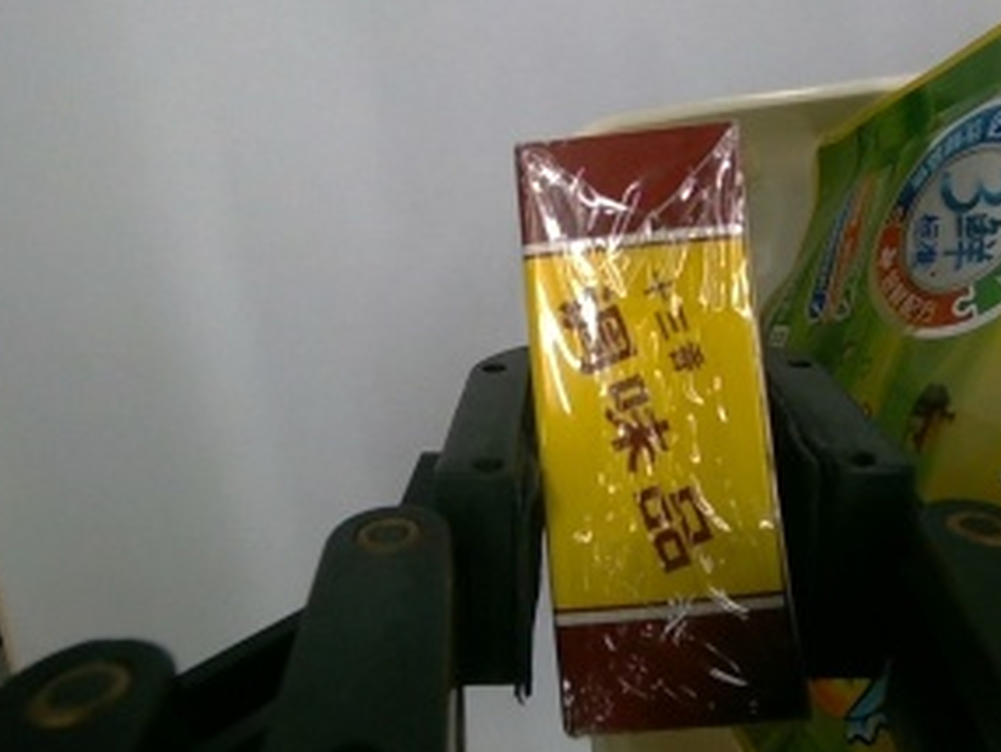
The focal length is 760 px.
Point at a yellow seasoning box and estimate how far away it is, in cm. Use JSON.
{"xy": [677, 659], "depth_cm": 7.8}
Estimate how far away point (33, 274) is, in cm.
20.2
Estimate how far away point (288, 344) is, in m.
0.211
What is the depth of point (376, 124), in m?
0.208
